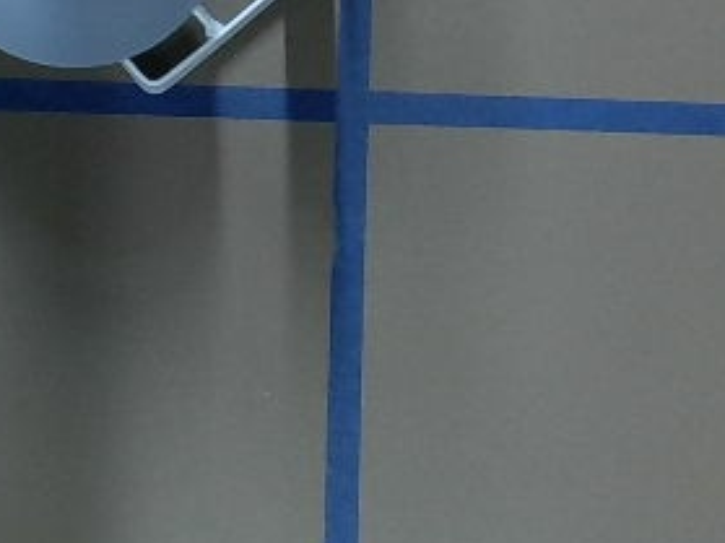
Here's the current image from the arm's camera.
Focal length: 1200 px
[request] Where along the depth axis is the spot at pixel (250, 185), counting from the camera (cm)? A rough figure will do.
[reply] 37 cm
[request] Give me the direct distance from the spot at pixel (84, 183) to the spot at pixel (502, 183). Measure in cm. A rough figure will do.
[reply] 13 cm
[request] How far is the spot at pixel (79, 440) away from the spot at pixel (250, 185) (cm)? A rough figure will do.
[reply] 9 cm
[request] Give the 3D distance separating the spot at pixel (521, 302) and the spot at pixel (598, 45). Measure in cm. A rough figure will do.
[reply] 8 cm
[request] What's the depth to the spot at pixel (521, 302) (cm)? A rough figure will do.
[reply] 38 cm
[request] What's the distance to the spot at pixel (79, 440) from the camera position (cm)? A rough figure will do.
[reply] 36 cm
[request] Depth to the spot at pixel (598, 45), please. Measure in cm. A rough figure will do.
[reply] 38 cm
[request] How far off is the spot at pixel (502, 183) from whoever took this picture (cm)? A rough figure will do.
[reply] 38 cm
